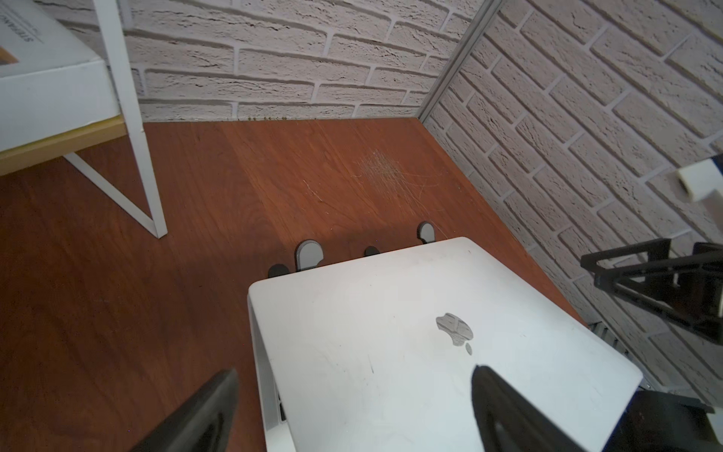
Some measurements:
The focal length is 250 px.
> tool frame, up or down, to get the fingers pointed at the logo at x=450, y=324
down
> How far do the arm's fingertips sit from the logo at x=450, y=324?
6.3 in
